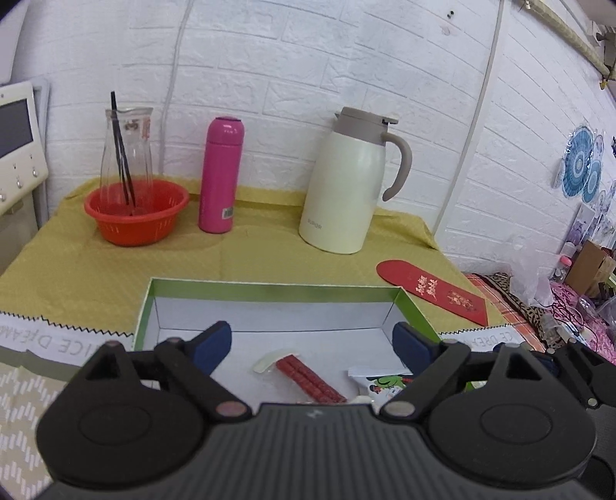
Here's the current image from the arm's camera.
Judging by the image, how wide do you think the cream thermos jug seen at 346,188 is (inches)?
about 5.9 inches
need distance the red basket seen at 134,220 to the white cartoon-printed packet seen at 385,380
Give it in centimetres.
about 37.3 centimetres
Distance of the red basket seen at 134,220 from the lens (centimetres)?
about 34.0 centimetres
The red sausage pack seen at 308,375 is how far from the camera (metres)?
about 0.246 metres
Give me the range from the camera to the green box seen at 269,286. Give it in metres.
about 0.282 metres
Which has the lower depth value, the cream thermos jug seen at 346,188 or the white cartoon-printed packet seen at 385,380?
the white cartoon-printed packet
